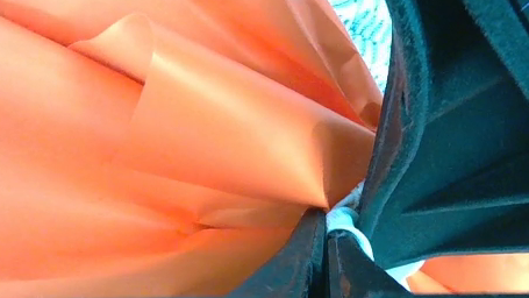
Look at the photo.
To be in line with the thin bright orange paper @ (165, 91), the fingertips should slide four centimetres left.
